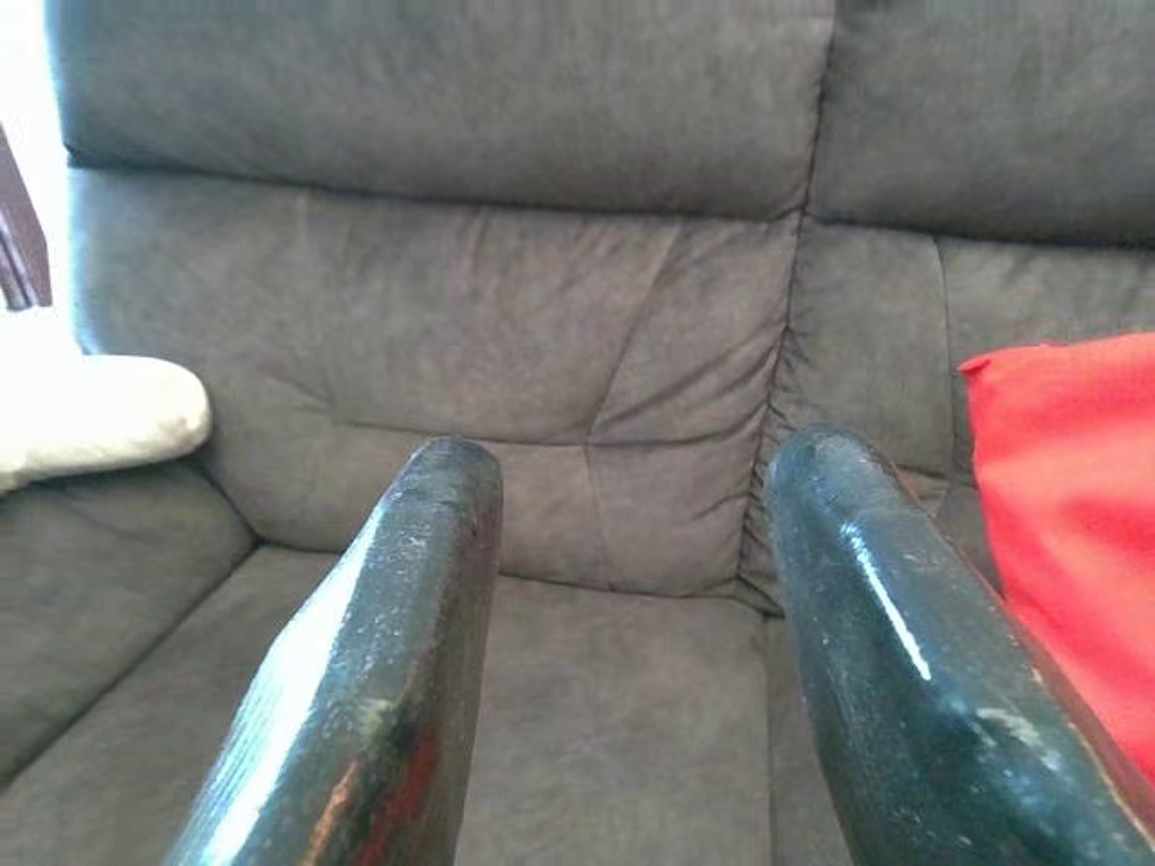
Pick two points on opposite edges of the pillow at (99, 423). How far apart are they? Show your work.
Actual span ≈ 9.4 cm
Endpoints: (86, 357), (108, 467)
Span in the image = √((108 - 86)² + (467 - 357)²) = 112 px
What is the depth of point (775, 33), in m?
0.523
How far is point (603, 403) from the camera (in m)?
0.610
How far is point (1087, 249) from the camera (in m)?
0.533
